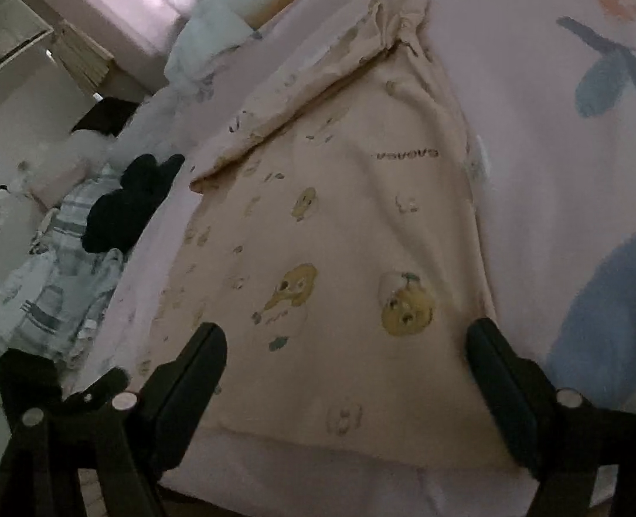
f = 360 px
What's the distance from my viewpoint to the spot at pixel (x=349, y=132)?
0.222 m.

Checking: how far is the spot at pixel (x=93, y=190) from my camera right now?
0.940 m.

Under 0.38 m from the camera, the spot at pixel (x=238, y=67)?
No.

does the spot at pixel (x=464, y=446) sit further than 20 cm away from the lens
No.

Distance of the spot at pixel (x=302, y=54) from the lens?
0.494 m.

